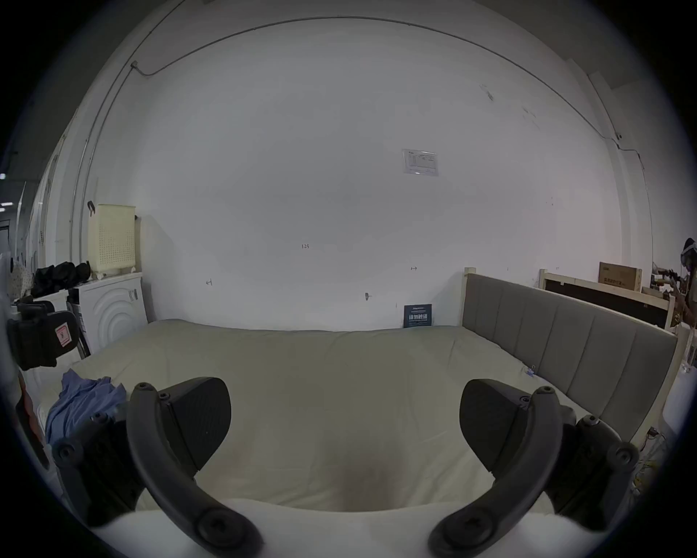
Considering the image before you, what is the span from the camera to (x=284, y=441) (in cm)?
37.8

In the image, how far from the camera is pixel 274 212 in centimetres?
107.1

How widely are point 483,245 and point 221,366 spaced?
157.2 centimetres

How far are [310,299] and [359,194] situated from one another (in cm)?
65.1

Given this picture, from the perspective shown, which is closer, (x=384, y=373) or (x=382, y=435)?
(x=382, y=435)

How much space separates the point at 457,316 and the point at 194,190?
1908mm

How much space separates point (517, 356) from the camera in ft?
1.986

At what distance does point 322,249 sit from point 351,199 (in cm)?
31.9

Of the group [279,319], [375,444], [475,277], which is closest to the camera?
[375,444]

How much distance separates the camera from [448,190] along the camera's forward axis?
1095 mm

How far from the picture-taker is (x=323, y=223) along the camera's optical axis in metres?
1.097

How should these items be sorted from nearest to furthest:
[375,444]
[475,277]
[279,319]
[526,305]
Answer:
[375,444], [526,305], [475,277], [279,319]

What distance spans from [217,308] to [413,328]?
1.204 metres

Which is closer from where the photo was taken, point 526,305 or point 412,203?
point 526,305

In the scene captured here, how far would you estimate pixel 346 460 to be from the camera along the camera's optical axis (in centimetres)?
33.6

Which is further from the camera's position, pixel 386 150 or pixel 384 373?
pixel 386 150

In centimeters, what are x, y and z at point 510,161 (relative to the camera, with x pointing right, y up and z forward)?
(121.7, 88.6, 106.9)

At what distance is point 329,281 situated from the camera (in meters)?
1.145

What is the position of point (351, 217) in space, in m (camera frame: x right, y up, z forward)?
(0.018, 0.341, 1.099)

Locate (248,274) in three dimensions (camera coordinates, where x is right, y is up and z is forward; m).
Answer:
(-0.587, 0.028, 1.116)

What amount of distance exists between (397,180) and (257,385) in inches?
47.21

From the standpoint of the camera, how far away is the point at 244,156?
1.002 meters

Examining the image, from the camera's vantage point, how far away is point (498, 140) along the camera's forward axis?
3.422ft
